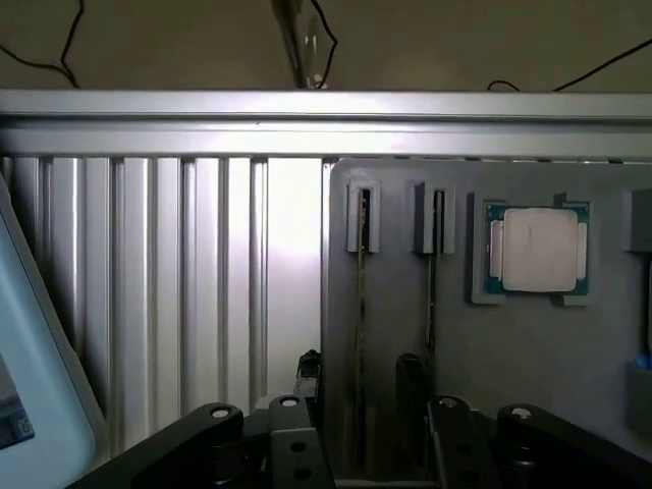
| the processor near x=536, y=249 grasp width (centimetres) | 5.1 |
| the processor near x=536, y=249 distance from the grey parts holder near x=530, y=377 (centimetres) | 7.1 |
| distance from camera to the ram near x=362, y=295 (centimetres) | 21.3 |
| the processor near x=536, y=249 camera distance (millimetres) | 198 |
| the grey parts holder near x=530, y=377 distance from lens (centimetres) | 21.3 |
